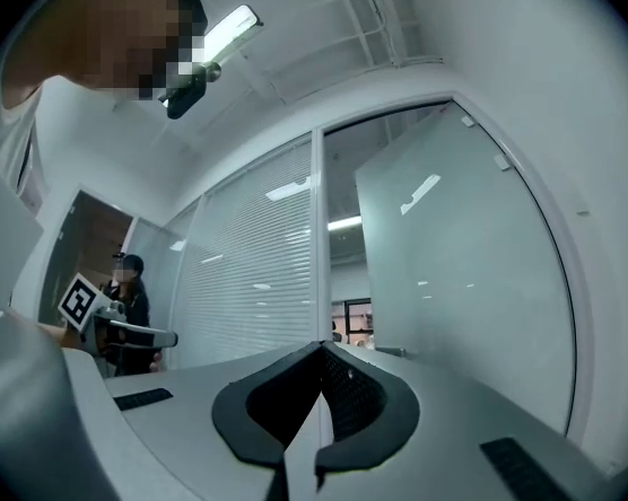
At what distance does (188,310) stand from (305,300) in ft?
2.894

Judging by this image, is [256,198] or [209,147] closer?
[256,198]

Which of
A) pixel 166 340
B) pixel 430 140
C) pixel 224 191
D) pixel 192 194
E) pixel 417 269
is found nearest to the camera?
pixel 166 340

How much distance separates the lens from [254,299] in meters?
0.697

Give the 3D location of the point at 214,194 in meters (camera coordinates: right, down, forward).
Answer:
(-0.870, -0.495, 1.338)

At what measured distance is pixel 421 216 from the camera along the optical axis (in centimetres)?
55.5

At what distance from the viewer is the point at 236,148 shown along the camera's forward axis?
1.535 m

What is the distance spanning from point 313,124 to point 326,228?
865mm

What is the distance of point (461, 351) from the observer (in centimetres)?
34.8

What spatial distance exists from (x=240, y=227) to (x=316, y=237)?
0.539 m

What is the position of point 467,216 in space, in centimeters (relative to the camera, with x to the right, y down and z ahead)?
(53.5, -12.8, 47.4)

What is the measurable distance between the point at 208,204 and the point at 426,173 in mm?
1546

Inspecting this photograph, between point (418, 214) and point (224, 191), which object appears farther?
point (224, 191)

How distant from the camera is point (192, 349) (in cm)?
78.5

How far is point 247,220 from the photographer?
3.054 ft

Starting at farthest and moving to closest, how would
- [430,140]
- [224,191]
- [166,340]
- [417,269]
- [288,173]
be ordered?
[224,191], [288,173], [430,140], [417,269], [166,340]

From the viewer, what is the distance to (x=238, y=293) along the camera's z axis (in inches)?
29.74

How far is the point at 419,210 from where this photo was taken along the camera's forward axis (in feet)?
1.855

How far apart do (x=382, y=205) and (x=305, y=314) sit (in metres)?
0.508

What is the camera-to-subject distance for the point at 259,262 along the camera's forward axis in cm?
76.5

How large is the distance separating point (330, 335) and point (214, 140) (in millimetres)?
2535

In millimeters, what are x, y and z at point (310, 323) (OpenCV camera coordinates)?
(-13, 242, 537)

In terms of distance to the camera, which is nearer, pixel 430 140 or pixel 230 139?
pixel 430 140
